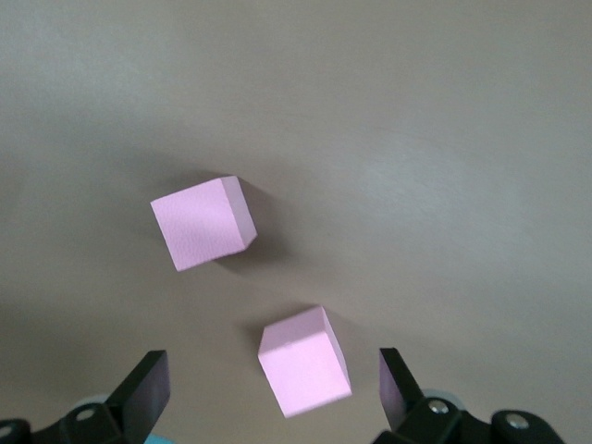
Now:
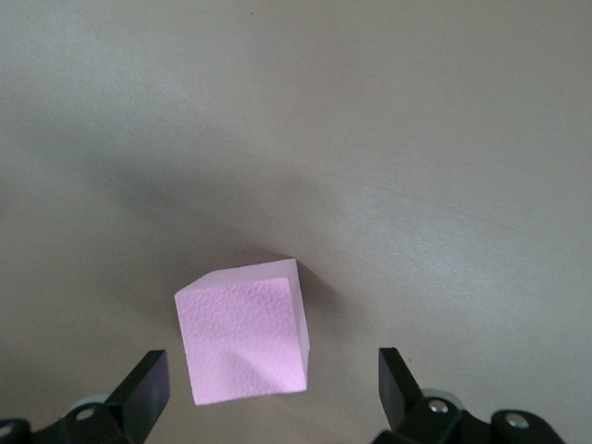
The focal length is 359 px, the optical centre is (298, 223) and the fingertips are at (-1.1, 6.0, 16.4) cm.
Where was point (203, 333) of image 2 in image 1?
[173, 223]
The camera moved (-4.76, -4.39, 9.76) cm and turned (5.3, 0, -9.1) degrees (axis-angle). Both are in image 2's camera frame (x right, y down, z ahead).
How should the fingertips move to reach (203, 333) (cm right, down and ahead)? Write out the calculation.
Match in image 1: (173, 223)
Lens distortion: small
Corrected for the turn = (173, 223) rotated by (-5.3, 0, 9.1) degrees = (172, 236)
Parallax in y = 236 − 333 = -97 px
Pixels from centre = 236 − 223 = 13 px
Depth = (focal length × move down − pixels from centre × move ahead) / parallax = (359 × (-4.39) − 13 × 9.76) / (-97) = (-1576.01 − 126.88) / (-97) = -1702.89 / (-97) = 17.6 cm
Right of the camera = (x − centre x) × depth / focal length = (203 − 298) × 17.6 / 359 = -4.7 cm
Down from the camera = (y − centre y) × depth / focal length = (333 − 223) × 17.6 / 359 = 5.4 cm
Offset = (right, down, depth) − fingertips = (-4.7, 5.4, 17.6) − (-1.1, 6.0, 16.4) = (-3.6, -0.6, 1.2) cm
Is that point where the fingertips would close? maybe
